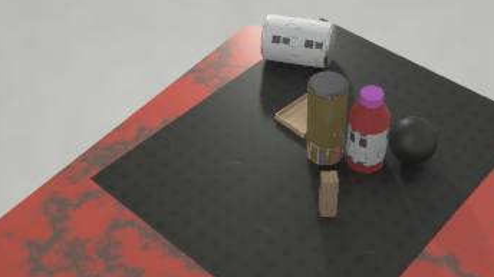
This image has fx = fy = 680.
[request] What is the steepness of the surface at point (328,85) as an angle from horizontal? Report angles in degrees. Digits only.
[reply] 1
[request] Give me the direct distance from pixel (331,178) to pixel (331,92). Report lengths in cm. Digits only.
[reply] 10.9
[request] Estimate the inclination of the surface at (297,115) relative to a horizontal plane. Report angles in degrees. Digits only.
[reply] 2
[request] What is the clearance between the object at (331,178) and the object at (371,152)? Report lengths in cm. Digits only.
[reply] 6.9
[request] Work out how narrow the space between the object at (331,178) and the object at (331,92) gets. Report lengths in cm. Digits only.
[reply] 6.6
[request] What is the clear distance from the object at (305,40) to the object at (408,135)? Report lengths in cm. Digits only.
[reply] 17.8
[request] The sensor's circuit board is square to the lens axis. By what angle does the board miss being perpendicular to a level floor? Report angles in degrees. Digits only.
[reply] 45
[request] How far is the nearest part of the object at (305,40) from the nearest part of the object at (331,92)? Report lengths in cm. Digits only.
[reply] 14.4
